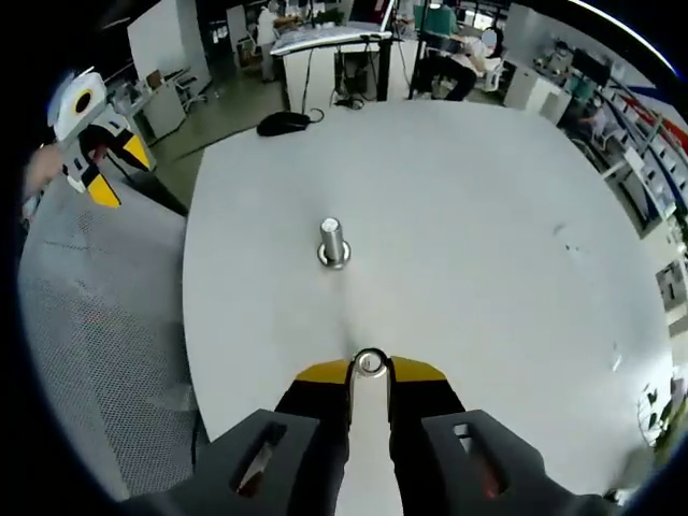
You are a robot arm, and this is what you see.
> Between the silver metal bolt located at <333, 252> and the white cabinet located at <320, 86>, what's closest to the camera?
the silver metal bolt
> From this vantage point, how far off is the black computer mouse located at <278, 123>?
14.5 inches
